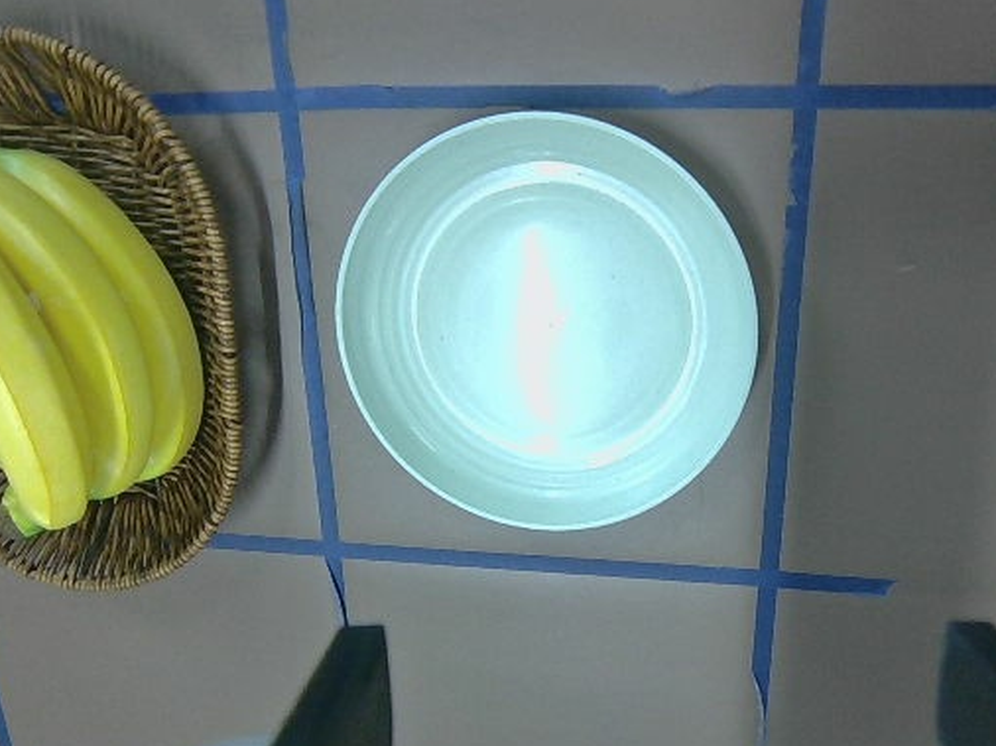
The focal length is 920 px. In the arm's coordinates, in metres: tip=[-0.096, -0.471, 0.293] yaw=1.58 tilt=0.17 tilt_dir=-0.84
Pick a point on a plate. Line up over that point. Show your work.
Plate: at (548, 302)
Going straight down, the gripper lands at: (709, 318)
Gap right in the image ≈ -0.076 m
Gap up in the image ≈ 0.007 m
Image right, in the arm's axes = (cos(yaw), sin(yaw)) = (cos(1.58), sin(1.58)) = (-0.009, 1.000)
Image up, in the arm's axes = (-sin(yaw), cos(yaw)) = (-1.000, -0.009)
Move = gap right * image right + gap up * image up = -0.076 * (-0.009, 1.000) + 0.007 * (-1.000, -0.009) = (-0.006, -0.076) m
Target = tip + move = (-0.096, -0.471) + (-0.006, -0.076) = (-0.102, -0.547) m
Distance to move = sqrt((-0.006)^2 + (-0.076)^2) = 0.076 m
Lined up before moving (within 0.02 m)? 0.076 >= 0.02, so no
